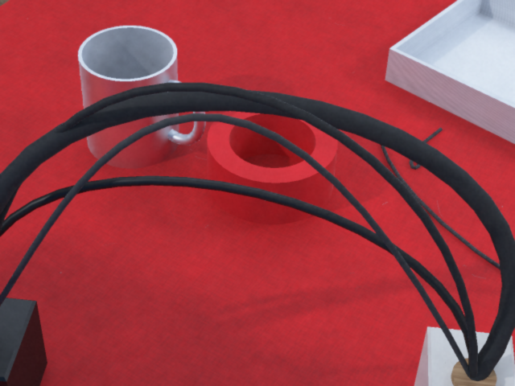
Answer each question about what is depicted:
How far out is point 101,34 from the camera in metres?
0.90

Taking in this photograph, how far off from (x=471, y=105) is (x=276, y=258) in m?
0.27

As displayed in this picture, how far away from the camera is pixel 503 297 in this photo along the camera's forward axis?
0.63 metres

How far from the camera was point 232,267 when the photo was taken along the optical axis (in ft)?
2.69

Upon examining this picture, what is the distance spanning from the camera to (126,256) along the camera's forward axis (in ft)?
2.71

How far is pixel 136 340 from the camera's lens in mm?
760

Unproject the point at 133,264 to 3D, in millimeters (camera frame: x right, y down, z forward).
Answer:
(-101, 59, 819)

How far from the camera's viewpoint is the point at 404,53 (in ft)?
3.26

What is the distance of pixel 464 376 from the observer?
0.64 metres

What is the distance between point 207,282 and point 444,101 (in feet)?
1.08

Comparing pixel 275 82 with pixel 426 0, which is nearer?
pixel 275 82

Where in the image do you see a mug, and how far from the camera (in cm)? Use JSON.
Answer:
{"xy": [131, 62], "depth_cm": 93.0}

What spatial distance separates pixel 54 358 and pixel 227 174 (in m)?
0.21

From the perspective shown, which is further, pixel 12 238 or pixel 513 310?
pixel 12 238

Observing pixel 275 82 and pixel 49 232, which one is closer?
pixel 49 232

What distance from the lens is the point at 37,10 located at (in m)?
1.10

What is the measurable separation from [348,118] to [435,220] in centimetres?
31.3

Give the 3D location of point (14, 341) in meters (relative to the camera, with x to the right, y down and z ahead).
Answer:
(-0.161, 0.099, 0.663)
